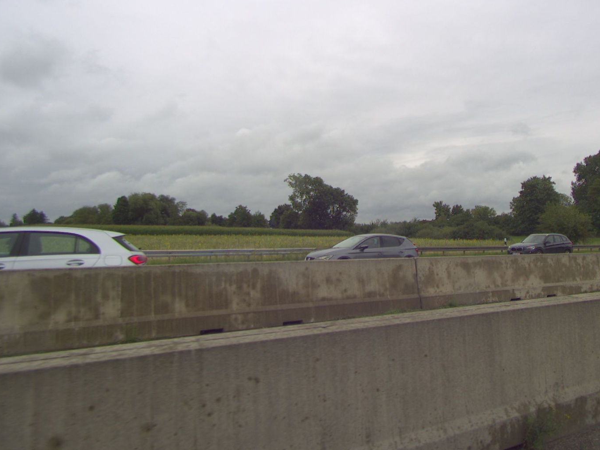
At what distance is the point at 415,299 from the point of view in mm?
7326

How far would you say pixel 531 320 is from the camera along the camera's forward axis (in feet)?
9.67

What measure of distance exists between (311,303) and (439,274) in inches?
104

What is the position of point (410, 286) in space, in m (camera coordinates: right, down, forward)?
(1.91, 1.03, 7.37)

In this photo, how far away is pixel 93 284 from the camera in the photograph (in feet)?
17.7

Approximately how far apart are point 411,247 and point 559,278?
6239 millimetres

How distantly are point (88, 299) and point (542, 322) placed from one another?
15.9 feet

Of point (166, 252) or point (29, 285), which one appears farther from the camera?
point (166, 252)

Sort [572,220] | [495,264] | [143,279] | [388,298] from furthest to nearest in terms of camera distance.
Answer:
[572,220] > [495,264] > [388,298] > [143,279]

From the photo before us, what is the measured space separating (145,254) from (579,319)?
6.21 m

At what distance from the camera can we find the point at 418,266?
7533 mm

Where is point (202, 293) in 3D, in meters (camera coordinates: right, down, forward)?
(-1.28, 0.87, 5.94)

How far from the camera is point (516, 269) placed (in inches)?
338

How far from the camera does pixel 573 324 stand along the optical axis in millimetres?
3134

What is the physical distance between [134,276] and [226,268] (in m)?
1.17

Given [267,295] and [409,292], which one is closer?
[267,295]

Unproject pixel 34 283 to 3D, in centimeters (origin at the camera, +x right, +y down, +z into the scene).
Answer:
(-298, 63, 524)

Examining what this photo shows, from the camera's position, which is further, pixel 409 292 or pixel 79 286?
pixel 409 292

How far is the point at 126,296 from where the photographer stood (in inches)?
221

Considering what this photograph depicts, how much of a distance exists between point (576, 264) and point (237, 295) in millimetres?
7960

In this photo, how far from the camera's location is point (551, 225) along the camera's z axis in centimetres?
7308

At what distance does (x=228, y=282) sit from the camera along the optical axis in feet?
20.1

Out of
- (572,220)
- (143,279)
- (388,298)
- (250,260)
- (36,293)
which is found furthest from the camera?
(572,220)
